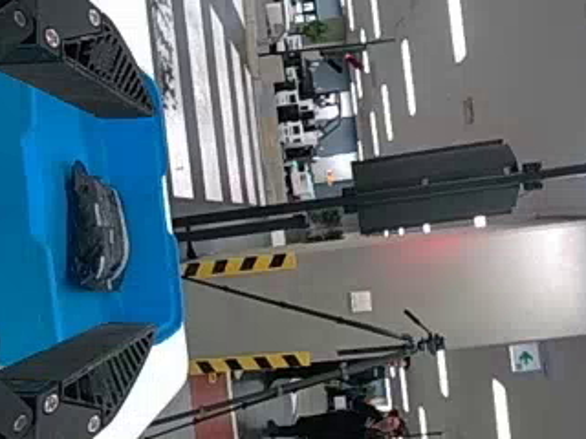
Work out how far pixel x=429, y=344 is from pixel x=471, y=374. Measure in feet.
12.0 feet
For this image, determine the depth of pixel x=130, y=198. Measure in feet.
1.7 feet
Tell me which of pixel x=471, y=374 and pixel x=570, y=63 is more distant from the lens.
Pixel x=471, y=374
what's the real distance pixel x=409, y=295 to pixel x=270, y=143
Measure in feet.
17.0 feet
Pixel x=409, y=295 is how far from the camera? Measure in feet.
8.0 feet
